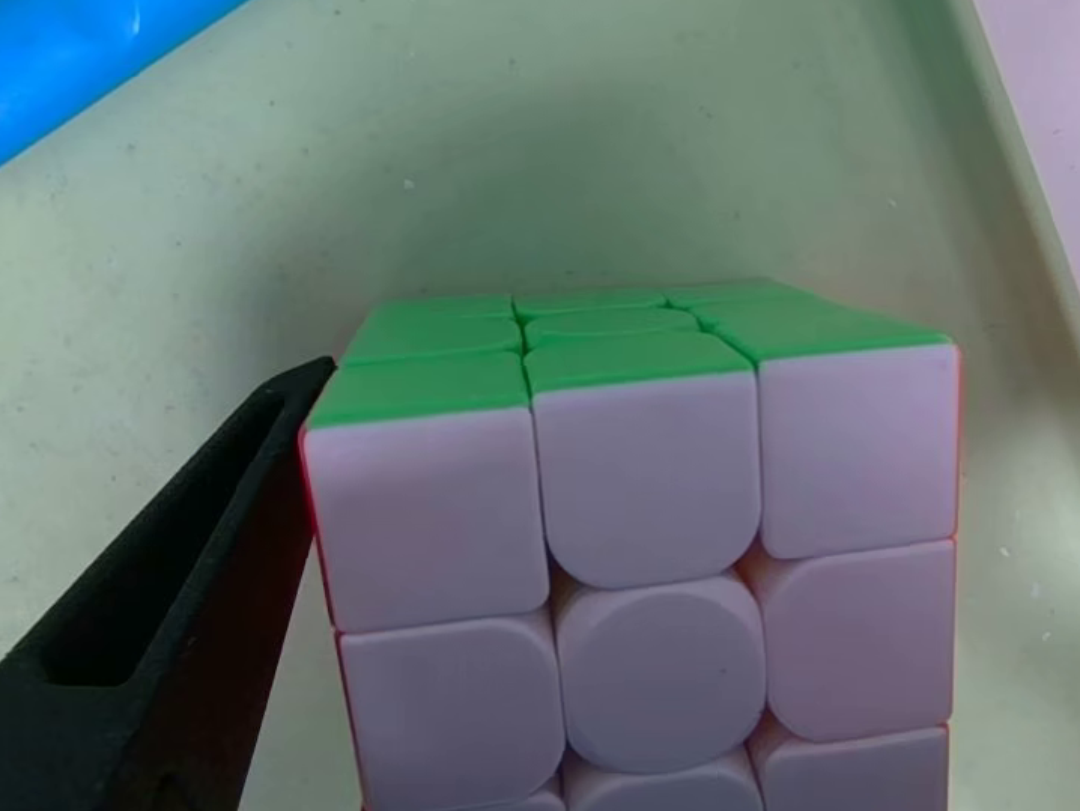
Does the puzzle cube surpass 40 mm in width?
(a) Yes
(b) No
b
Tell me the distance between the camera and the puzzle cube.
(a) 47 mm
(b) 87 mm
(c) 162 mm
b
